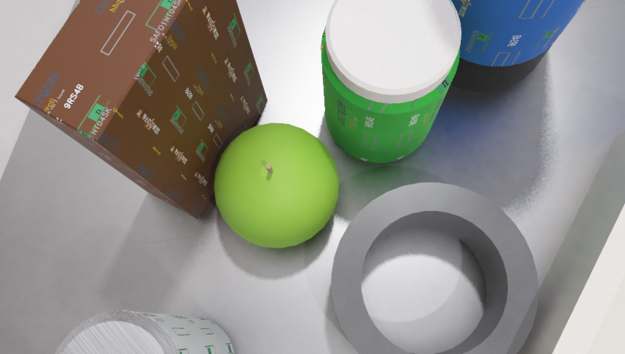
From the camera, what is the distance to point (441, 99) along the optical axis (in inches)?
12.31

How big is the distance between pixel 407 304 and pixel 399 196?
7.4 centimetres

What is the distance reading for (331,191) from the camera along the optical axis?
0.340m

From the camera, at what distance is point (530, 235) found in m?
0.378

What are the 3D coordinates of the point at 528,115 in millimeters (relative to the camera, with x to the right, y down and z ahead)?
(137, -39, 396)

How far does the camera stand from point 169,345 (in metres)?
0.243

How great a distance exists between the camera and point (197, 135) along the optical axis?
0.318 meters

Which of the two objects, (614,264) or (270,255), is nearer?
(614,264)

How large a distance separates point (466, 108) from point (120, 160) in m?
0.231

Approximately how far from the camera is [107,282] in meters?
0.382

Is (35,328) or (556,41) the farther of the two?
(556,41)

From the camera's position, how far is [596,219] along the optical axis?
0.335 m

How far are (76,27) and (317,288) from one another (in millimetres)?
207

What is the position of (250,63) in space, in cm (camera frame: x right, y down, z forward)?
(-3.3, -6.2, 34.0)

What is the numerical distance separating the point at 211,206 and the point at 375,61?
0.517 feet

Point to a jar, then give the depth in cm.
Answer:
(387, 73), 28.2 cm

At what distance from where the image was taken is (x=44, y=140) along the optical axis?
0.405 m
